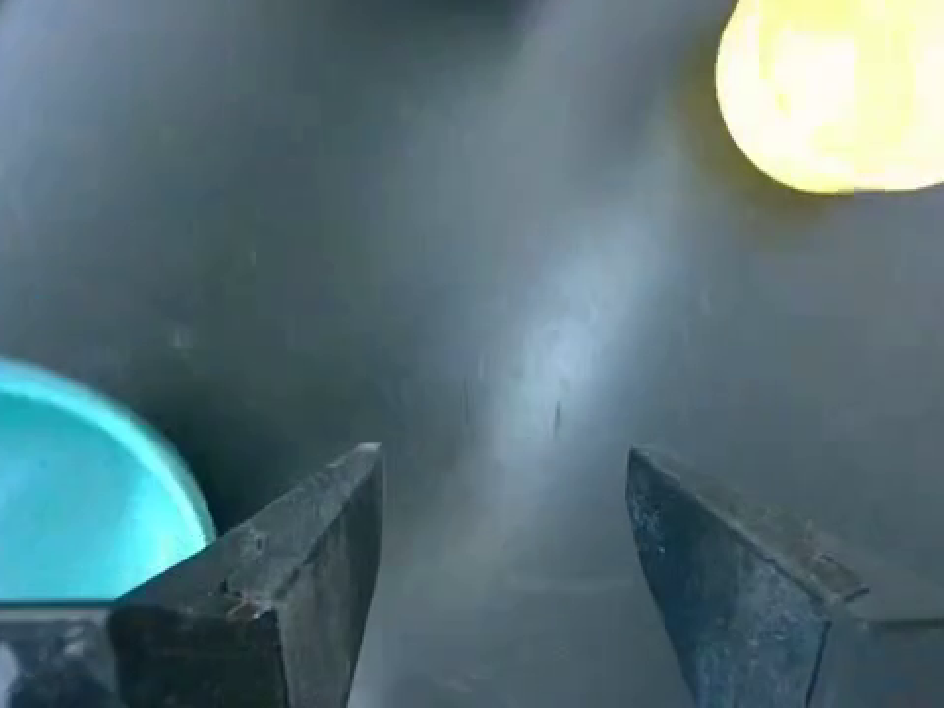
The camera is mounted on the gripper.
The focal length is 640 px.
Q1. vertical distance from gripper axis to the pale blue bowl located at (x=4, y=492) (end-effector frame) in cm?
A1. down by 7.3 centimetres

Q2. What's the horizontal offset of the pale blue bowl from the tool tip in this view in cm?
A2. left by 17.8 centimetres

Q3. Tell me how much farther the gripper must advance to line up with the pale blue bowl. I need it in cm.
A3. ~10.9 centimetres

